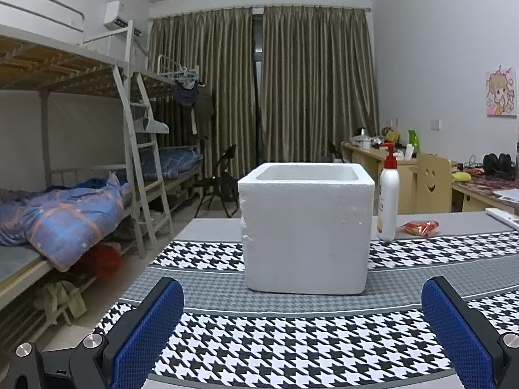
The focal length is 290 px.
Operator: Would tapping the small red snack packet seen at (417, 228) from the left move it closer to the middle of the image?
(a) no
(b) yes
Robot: (a) no
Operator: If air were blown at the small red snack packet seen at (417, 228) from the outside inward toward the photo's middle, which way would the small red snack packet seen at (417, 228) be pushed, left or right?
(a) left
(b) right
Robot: (a) left
